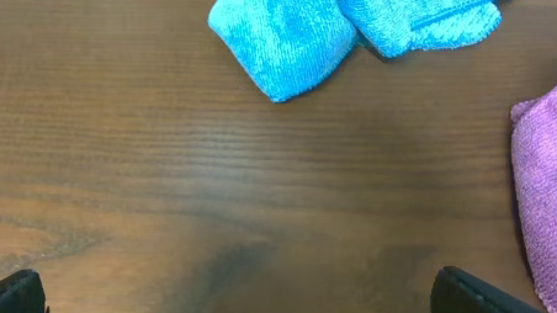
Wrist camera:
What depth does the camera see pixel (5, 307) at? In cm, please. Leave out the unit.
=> 7.4
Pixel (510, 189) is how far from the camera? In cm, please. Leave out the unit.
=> 22.8
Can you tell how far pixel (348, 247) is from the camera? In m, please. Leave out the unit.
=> 0.199
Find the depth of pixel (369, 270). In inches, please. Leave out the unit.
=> 7.7
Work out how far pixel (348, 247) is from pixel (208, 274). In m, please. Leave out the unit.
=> 0.068
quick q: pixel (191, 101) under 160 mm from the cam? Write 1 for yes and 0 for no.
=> 0
